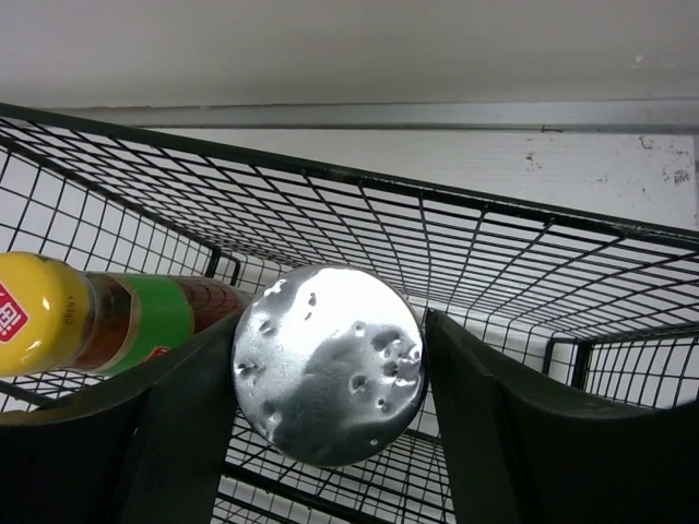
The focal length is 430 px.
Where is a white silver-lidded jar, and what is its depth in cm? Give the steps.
Location: (329, 366)
Edge pixels: (328, 265), (328, 466)
Size in the image = 466 − 265 = 201 px
Real size ≈ 5.4 cm
Distance from the camera = focal length × real size ÷ size in the image = 430 × 5.4 ÷ 201 = 11.6 cm
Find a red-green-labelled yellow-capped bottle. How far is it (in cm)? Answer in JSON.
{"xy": [103, 318], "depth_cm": 12.4}
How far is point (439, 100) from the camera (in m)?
0.354
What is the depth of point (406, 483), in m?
0.282
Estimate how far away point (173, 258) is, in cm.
35.3
